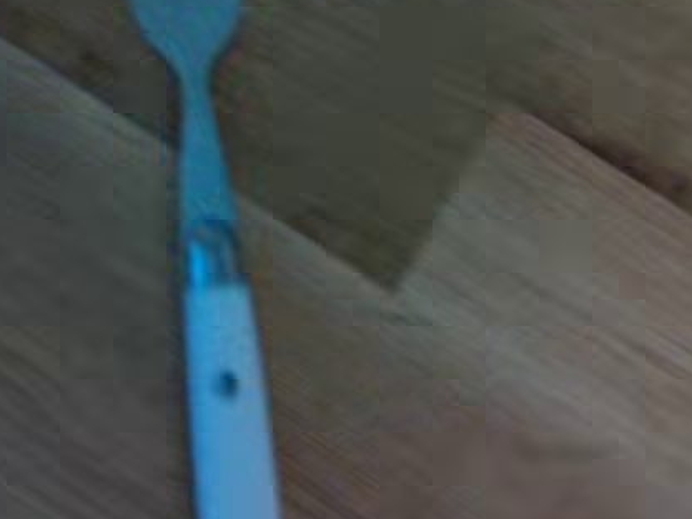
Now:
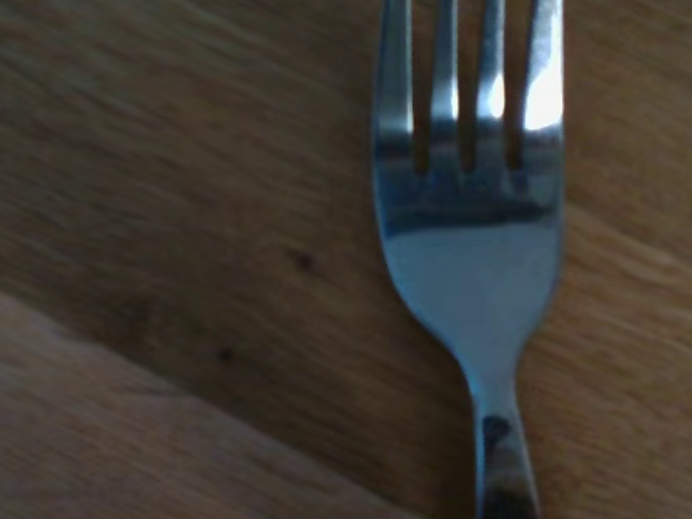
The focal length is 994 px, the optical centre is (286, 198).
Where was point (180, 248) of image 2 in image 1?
out of view
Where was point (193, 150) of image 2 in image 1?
out of view
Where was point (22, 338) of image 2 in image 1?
out of view
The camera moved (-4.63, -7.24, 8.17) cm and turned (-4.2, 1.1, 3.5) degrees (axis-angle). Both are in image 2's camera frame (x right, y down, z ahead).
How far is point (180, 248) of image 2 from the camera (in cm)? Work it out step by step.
Match in image 1: out of view, so can't triangulate
Depth: about 14.6 cm
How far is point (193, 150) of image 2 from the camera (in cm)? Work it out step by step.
Match in image 1: out of view, so can't triangulate
Depth: about 14.6 cm
